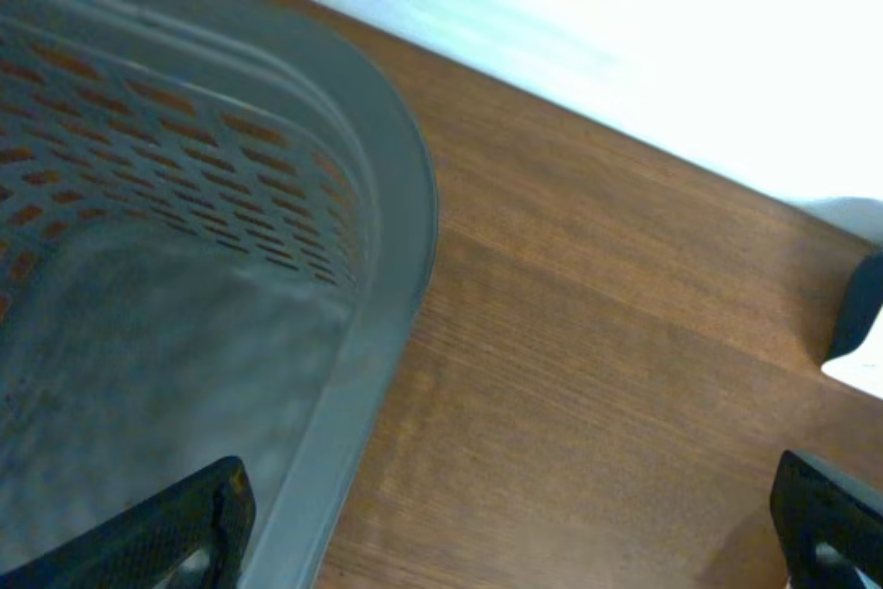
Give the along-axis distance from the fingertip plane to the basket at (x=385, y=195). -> 0.086 m in the pointing direction.
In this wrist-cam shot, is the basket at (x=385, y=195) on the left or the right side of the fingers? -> Confirmed: left.
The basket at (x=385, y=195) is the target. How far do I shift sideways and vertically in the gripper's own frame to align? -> Move the gripper 0.039 m to the left and 0.029 m up.
